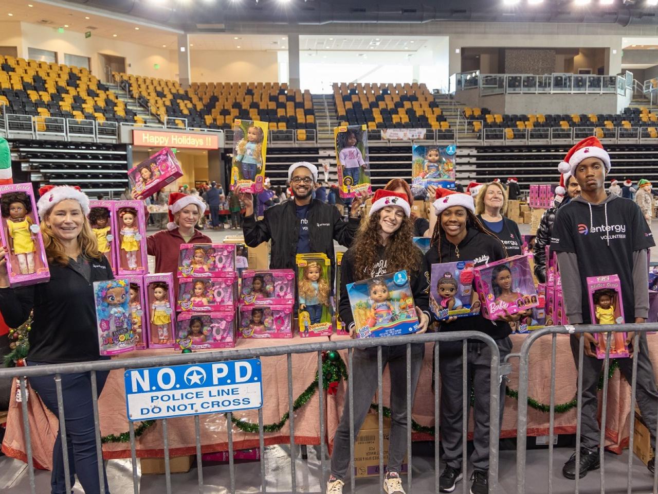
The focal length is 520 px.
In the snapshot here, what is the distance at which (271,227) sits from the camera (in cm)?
338

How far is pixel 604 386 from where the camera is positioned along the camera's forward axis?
7.52 ft

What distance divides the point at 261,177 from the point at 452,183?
1.74 meters

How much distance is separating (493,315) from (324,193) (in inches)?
436

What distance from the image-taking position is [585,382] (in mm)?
2693

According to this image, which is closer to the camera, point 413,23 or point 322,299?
point 322,299

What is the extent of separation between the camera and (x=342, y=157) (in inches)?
134

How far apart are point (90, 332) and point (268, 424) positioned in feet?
3.59

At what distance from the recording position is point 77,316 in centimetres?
223

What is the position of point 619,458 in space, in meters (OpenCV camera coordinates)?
(1.63, 1.19, 2.89)

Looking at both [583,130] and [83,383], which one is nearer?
[83,383]

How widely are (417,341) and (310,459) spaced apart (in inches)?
54.3

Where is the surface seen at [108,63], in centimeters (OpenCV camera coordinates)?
(-990, -824, 2309)

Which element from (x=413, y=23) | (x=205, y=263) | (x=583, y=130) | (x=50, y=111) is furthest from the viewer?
(x=413, y=23)

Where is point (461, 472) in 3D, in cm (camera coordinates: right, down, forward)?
(69, 117, 267)

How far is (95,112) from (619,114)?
19.4 meters

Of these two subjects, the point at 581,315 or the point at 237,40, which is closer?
the point at 581,315

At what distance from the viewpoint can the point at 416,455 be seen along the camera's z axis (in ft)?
9.85

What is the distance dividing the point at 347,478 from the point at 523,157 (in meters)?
18.9

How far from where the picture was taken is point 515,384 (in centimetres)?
288

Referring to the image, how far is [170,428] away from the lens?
2779mm

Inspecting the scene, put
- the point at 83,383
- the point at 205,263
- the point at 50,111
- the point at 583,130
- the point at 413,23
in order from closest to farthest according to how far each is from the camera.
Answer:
1. the point at 83,383
2. the point at 205,263
3. the point at 50,111
4. the point at 583,130
5. the point at 413,23

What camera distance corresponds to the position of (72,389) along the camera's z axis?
7.07 ft
